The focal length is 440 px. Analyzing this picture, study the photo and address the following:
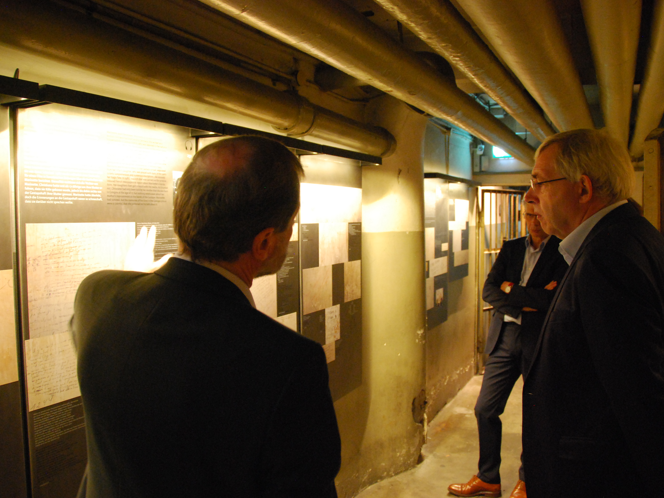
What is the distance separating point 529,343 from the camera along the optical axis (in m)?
2.70

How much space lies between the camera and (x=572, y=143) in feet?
5.01

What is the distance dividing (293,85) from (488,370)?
2.18 m

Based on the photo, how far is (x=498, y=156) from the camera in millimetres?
5845

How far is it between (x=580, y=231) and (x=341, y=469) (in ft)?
7.56

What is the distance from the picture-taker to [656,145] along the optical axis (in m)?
2.06

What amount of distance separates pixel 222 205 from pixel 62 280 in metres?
0.91

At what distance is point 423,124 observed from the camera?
334 centimetres

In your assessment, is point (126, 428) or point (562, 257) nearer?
point (126, 428)

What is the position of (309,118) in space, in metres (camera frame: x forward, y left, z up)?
(2.27, 0.12, 0.67)

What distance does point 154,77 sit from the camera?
5.08ft

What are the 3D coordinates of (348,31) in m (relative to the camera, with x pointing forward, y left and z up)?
(1.61, -0.06, 0.79)

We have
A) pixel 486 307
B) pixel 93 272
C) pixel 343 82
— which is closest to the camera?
pixel 93 272

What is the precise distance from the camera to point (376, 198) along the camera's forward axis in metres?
3.12

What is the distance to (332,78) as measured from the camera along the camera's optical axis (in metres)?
2.64

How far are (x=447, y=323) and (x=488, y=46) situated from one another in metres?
2.74

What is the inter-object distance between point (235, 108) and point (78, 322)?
117 centimetres

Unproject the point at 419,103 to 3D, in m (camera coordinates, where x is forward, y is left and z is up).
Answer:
(2.37, -0.47, 0.78)

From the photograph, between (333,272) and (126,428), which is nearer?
(126,428)

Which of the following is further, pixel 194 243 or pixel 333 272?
pixel 333 272

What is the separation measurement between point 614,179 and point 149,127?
167 centimetres

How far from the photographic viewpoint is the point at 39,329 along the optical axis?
1407 millimetres

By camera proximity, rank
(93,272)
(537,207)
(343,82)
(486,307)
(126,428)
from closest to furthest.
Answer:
1. (126,428)
2. (93,272)
3. (537,207)
4. (343,82)
5. (486,307)
